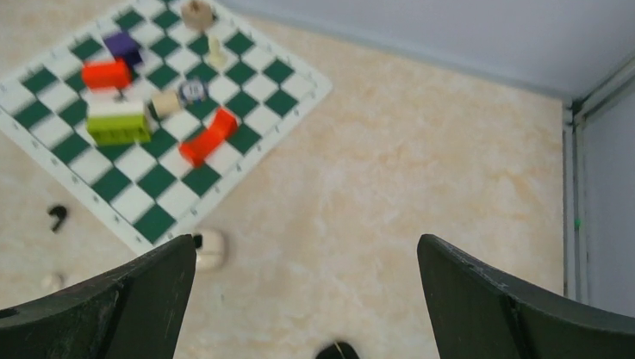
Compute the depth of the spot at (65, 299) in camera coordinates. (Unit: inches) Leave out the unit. 3.3
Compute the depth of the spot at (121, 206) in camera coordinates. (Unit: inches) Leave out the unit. 16.8
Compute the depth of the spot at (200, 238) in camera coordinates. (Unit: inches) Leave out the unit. 15.6
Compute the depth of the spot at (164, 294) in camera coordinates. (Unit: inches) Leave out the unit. 4.5
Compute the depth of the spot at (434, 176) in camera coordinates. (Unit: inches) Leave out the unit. 19.0
